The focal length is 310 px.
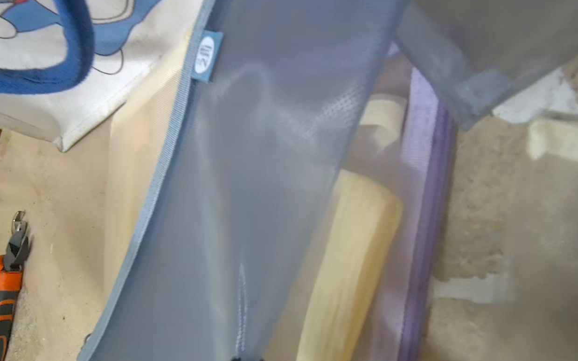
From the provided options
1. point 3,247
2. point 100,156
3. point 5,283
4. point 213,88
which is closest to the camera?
point 213,88

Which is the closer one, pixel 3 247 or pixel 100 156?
pixel 100 156

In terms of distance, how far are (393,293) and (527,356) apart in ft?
0.129

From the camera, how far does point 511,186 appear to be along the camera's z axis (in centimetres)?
11.4

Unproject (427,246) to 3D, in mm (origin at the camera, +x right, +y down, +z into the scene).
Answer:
(48, 23, 120)

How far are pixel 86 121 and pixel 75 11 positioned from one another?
17.5 cm

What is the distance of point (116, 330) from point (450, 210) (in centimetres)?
17.4

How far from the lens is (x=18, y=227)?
31.0 cm

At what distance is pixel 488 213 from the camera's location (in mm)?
115

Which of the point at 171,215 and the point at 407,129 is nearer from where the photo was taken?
the point at 407,129

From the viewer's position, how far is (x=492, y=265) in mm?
112

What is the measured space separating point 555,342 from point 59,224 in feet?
1.132

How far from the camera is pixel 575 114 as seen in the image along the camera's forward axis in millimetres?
109

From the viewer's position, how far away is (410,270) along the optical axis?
0.401 feet

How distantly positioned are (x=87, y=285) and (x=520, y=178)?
0.276 m

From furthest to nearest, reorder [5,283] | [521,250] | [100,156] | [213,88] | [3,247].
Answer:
[3,247], [5,283], [100,156], [213,88], [521,250]

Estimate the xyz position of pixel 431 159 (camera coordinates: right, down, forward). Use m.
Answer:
(0.050, -0.007, 0.124)

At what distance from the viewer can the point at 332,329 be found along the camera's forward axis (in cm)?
11.0

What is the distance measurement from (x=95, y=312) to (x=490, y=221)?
25.1cm

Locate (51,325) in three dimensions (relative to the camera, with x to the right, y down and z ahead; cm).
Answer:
(-21.5, 12.3, 24.9)

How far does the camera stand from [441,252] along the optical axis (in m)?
0.119

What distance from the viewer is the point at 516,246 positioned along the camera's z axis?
4.32 inches

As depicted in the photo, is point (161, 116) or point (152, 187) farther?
point (161, 116)
